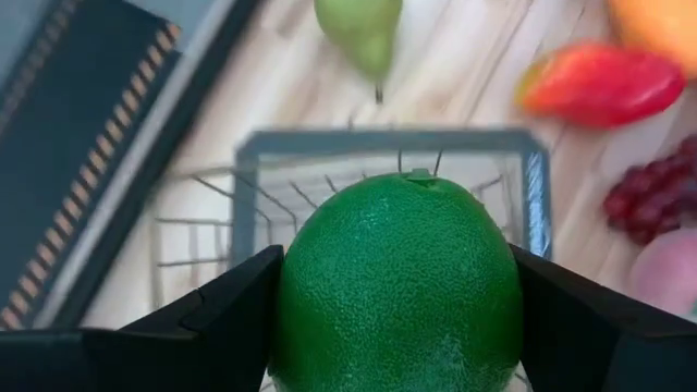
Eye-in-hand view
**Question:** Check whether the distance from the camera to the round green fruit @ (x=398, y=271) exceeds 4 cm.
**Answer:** Yes

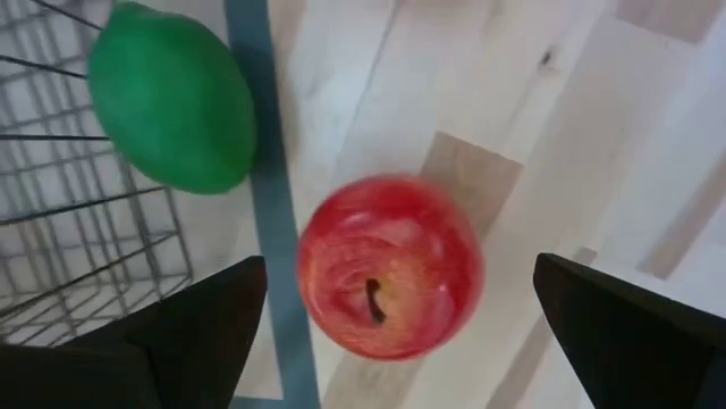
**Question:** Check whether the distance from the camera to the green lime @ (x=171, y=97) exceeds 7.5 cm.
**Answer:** Yes

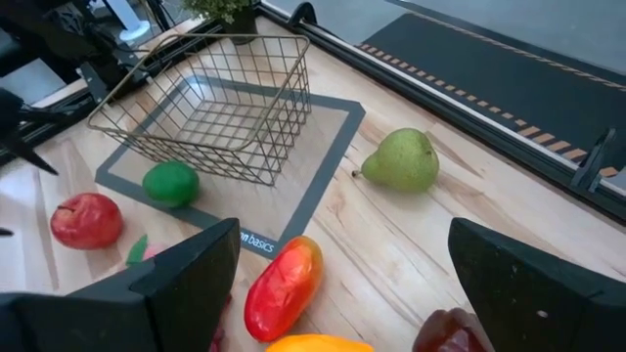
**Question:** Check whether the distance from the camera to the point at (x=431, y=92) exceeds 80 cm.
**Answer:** No

